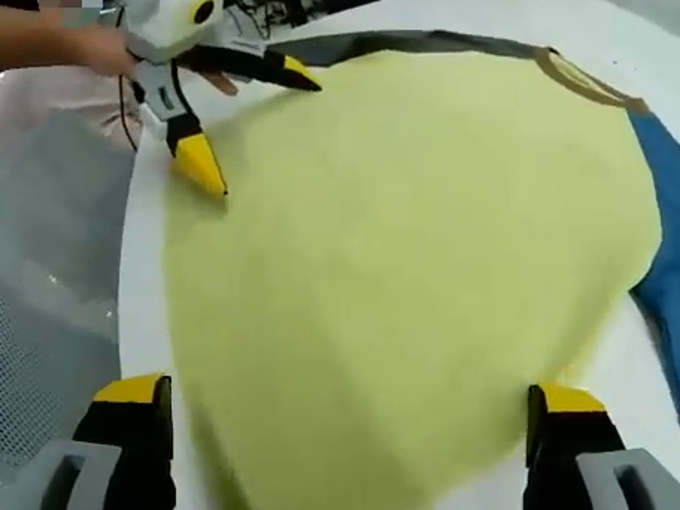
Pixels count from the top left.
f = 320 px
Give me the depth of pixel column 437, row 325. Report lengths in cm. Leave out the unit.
13.8

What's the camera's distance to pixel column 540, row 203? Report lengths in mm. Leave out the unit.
157

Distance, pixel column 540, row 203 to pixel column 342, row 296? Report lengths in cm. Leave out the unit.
12.7

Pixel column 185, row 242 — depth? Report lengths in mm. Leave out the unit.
215

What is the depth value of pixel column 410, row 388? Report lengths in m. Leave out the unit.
0.126

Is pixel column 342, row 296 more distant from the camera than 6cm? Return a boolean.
true

